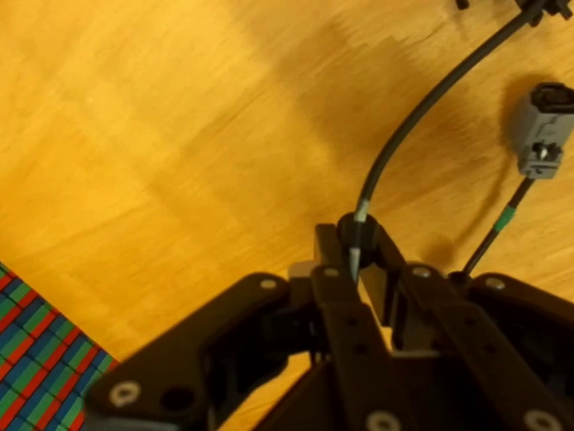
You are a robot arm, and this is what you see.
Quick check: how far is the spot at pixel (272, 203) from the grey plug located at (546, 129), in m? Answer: 0.136 m
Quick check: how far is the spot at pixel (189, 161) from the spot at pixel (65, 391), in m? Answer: 0.459 m
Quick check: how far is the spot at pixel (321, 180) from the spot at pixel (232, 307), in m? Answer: 0.138 m
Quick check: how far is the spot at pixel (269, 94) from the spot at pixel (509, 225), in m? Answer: 0.141 m
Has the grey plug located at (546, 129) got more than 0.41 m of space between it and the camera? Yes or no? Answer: No
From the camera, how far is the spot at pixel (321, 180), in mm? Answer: 236 mm
